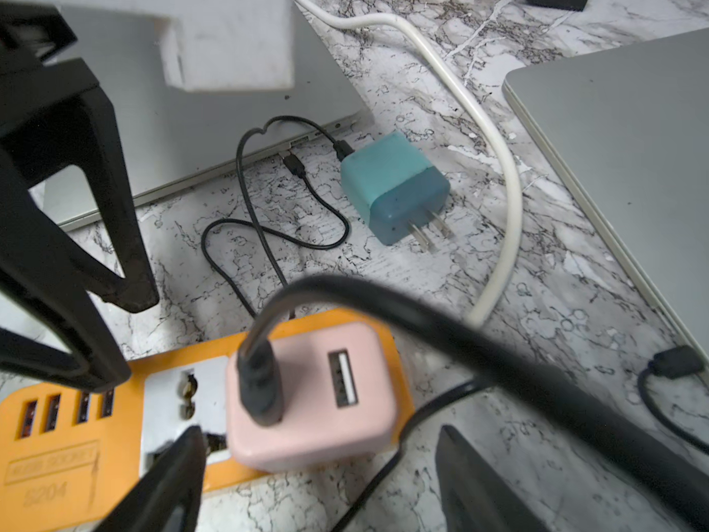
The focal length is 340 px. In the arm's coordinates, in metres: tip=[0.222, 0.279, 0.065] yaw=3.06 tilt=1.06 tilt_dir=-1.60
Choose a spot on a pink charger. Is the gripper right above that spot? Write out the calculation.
Pink charger: at (338, 395)
Going straight down, the gripper lands at: (324, 449)
Offset right in the picture ≈ 0.005 m
Offset up in the picture ≈ 0.008 m
Picture right, in the arm's axes = (cos(yaw), sin(yaw)) = (cos(3.06), sin(3.06)) = (-0.997, 0.082)
Picture up, in the arm's axes = (-sin(yaw), cos(yaw)) = (-0.082, -0.997)
Move = offset right × picture right + offset up × picture up = 0.005 × (-0.997, 0.082) + 0.008 × (-0.082, -0.997) = (-0.006, -0.008) m
New position = tip + move = (0.222, 0.279) + (-0.006, -0.008) = (0.216, 0.271) m
Distance to move = √((-0.006)² + (-0.008)²) = 0.010 m
Lined up (within 0.02 m)? 0.010 < 0.02, so yes
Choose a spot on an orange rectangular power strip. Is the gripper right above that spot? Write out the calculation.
Orange rectangular power strip: at (70, 449)
Going straight down, the gripper lands at: (324, 449)
Offset right in the picture ≈ -0.096 m
Offset up in the picture ≈ 0.003 m
Picture right, in the arm's axes = (cos(yaw), sin(yaw)) = (cos(3.06), sin(3.06)) = (-0.997, 0.082)
Picture up, in the arm's axes = (-sin(yaw), cos(yaw)) = (-0.082, -0.997)
Move = offset right × picture right + offset up × picture up = -0.096 × (-0.997, 0.082) + 0.003 × (-0.082, -0.997) = (0.095, -0.011) m
New position = tip + move = (0.222, 0.279) + (0.095, -0.011) = (0.317, 0.268) m
Distance to move = √(0.095² + (-0.011)²) = 0.096 m
Lined up (within 0.02 m)? 0.096 ≥ 0.02, so no
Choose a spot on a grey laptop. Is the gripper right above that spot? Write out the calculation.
Grey laptop: at (675, 127)
Going straight down, the gripper lands at: (324, 449)
Offset right in the picture ≈ 0.195 m
Offset up in the picture ≈ 0.153 m
Picture right, in the arm's axes = (cos(yaw), sin(yaw)) = (cos(3.06), sin(3.06)) = (-0.997, 0.082)
Picture up, in the arm's axes = (-sin(yaw), cos(yaw)) = (-0.082, -0.997)
Move = offset right × picture right + offset up × picture up = 0.195 × (-0.997, 0.082) + 0.153 × (-0.082, -0.997) = (-0.207, -0.137) m
New position = tip + move = (0.222, 0.279) + (-0.207, -0.137) = (0.015, 0.142) m
Distance to move = √((-0.207)² + (-0.137)²) = 0.248 m
Lined up (within 0.02 m)? 0.248 ≥ 0.02, so no
